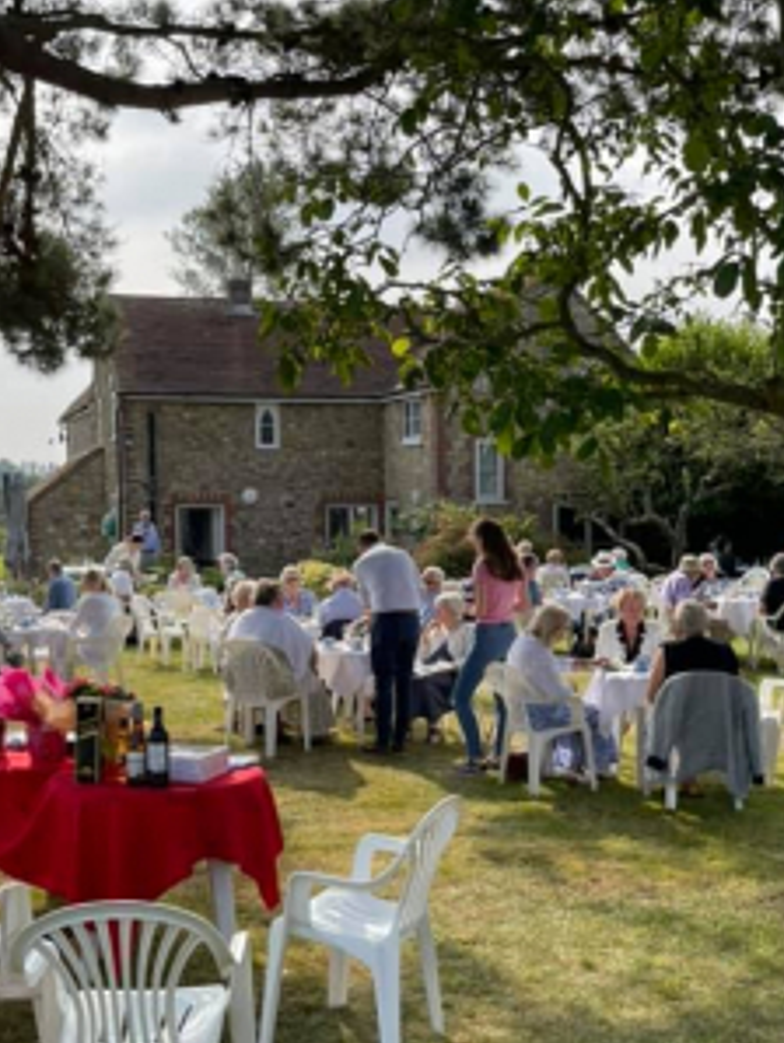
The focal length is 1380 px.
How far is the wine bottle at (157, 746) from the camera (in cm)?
514.1
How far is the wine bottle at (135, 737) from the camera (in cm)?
519.5
